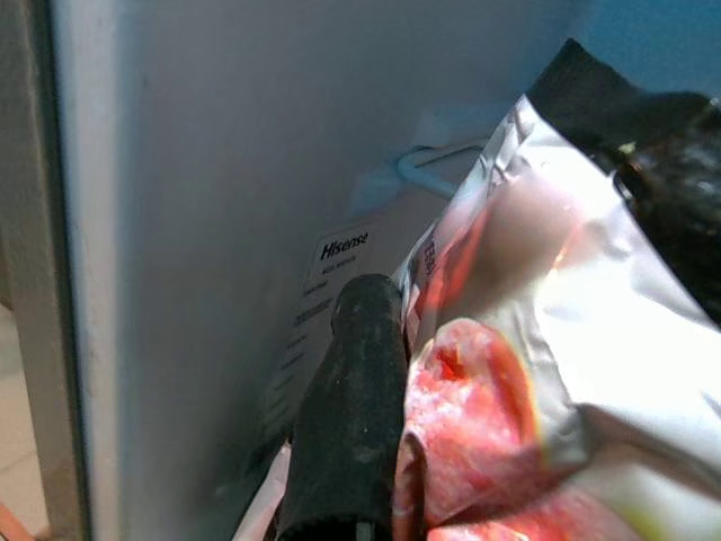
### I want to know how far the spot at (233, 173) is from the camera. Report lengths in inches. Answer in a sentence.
The spot at (233, 173) sits 3.3 inches from the camera.

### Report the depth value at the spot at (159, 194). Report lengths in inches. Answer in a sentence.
Along the camera's viewing axis, the spot at (159, 194) is 2.9 inches out.

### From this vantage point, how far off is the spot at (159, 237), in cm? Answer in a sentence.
The z-distance from the camera to the spot at (159, 237) is 7.9 centimetres.

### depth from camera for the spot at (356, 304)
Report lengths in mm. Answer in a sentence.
The spot at (356, 304) appears at a camera distance of 85 millimetres.

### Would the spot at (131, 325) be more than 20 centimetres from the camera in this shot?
No

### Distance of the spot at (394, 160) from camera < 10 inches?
Yes

